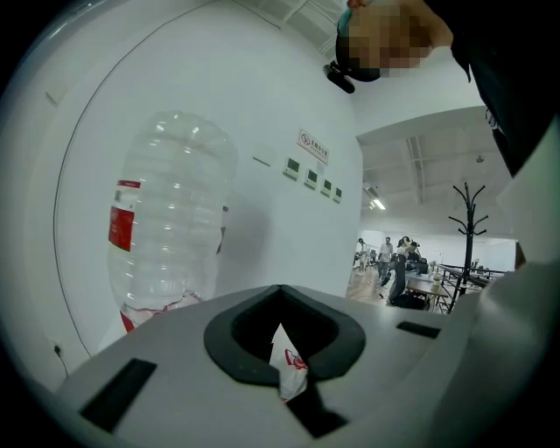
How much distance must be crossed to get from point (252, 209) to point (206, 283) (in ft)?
1.025

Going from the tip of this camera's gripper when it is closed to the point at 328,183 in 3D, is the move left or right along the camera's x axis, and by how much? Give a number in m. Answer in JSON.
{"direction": "right", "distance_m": 0.285}

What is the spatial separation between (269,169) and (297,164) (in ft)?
0.543

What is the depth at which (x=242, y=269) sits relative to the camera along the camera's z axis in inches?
18.59

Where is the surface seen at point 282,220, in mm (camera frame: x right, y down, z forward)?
(10, -7, 572)

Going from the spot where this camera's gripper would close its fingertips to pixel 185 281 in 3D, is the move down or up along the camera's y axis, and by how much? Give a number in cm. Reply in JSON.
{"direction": "down", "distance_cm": 11.9}

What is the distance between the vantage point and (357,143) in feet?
3.352

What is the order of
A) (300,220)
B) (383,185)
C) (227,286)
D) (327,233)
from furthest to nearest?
(383,185)
(327,233)
(300,220)
(227,286)

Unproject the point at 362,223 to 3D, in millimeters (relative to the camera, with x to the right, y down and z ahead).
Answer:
(3117, 43, 4494)

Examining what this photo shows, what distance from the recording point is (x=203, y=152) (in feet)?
0.626

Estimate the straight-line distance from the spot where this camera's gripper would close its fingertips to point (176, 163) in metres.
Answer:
0.231

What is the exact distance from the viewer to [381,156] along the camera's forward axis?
2558mm

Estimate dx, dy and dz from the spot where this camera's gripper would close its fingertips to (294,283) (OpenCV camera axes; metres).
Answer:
(0.064, 0.246, 0.504)

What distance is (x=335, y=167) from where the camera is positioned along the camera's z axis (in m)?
0.797

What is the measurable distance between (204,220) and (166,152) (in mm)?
128

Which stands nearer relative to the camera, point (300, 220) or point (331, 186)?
point (300, 220)

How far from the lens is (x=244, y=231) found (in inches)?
18.78

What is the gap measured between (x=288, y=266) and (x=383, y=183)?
4684 millimetres

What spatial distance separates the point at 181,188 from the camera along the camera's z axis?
0.562 feet

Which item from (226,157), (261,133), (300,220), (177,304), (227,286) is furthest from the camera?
(300,220)

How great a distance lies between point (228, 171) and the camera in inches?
9.56

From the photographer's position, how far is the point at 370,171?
322.8 cm

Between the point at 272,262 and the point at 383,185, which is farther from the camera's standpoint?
the point at 383,185

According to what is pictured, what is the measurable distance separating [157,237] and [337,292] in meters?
1.032

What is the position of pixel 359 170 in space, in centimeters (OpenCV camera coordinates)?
(69.7, -46.0, 101.4)

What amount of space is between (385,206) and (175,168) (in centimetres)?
558.7

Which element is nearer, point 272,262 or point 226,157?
point 226,157
